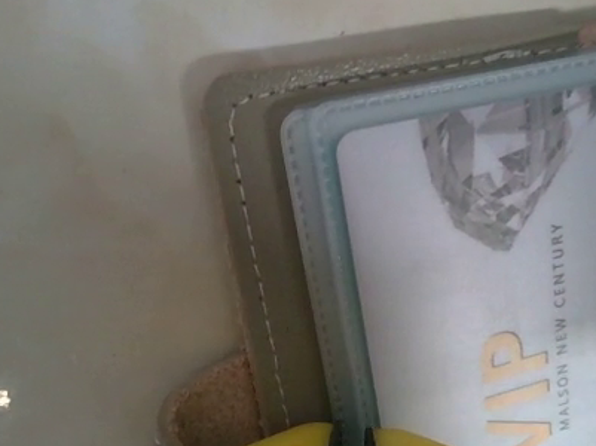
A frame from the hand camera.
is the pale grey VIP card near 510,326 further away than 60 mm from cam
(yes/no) yes
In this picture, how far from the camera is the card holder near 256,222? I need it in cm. 8.7 cm
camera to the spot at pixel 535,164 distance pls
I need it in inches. 3.4 in
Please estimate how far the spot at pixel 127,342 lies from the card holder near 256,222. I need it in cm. 2.6 cm
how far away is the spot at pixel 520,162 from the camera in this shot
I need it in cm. 8.6 cm
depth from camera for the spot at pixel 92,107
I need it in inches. 3.1 in
